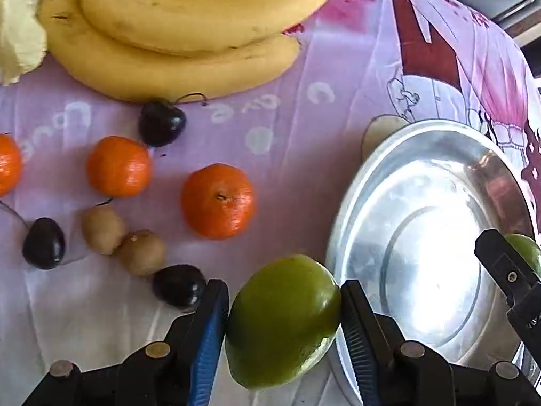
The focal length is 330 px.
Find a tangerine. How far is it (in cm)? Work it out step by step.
Pixel: (218, 196)
Endpoints: (184, 216), (253, 187)
Span in pixels = sqrt((253 - 184)**2 + (216 - 187)**2) = 75 px
True span ~ 4.2 cm
Distance from the camera = focal length * true span / span in pixels = 330 * 4.2 / 75 = 18.5 cm
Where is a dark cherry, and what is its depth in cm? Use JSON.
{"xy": [43, 248], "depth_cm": 15.0}
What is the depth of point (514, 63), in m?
0.363
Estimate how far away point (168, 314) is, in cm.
18.6
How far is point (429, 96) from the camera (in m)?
0.284
